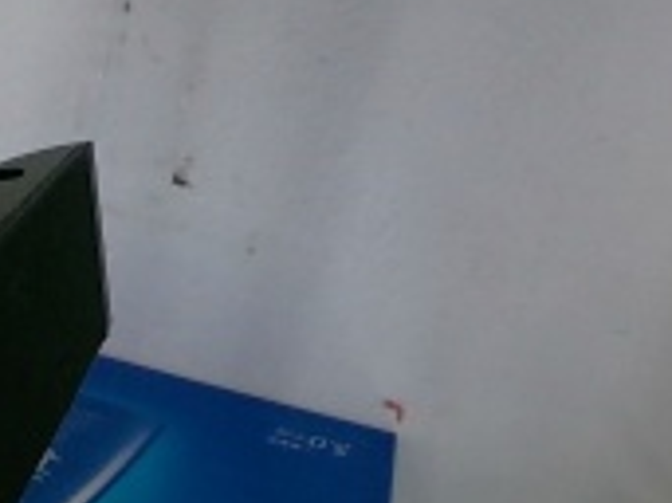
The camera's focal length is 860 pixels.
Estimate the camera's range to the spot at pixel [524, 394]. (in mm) about 371 mm
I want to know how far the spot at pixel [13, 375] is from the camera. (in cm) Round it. about 9 cm
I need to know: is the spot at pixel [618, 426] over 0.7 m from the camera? no
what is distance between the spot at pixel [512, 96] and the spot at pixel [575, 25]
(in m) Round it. about 0.04 m
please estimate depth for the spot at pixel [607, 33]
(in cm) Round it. about 33 cm
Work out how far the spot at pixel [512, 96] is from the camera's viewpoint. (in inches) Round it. about 14 in
